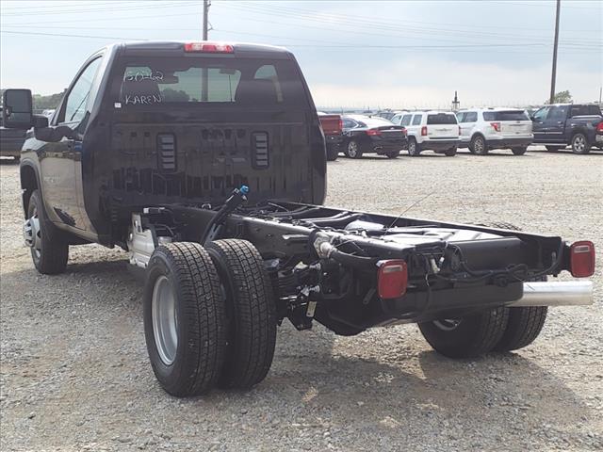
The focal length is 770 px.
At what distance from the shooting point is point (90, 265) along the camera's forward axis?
27.0 feet

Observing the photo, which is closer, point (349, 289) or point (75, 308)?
point (349, 289)

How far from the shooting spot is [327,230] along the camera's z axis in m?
4.38

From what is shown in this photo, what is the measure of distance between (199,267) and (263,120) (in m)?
2.61

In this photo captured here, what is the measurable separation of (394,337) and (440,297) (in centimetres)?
163

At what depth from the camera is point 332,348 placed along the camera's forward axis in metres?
5.12

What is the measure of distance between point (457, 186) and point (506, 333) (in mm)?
11158

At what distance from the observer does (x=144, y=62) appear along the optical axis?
6.23 meters

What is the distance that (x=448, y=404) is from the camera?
409 cm

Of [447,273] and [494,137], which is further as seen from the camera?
[494,137]

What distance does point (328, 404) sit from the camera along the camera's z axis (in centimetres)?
411

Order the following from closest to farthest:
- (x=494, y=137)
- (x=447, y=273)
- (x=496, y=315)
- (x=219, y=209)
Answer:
(x=447, y=273) → (x=496, y=315) → (x=219, y=209) → (x=494, y=137)

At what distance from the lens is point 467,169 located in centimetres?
2019

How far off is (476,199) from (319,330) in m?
8.57

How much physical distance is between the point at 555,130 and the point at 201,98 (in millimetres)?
23205

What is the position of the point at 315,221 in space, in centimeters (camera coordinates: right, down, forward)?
(9, -3, 487)

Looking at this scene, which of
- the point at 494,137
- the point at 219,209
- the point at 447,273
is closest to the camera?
the point at 447,273

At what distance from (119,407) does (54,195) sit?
3169 millimetres

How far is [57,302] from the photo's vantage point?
260 inches

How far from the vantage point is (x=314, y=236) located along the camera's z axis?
411 cm

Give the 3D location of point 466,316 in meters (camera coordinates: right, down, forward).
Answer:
(0.94, 0.52, 4.39)

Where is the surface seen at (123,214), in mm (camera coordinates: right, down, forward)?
(-1405, -93, 6113)

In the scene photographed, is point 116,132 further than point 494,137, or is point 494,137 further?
point 494,137
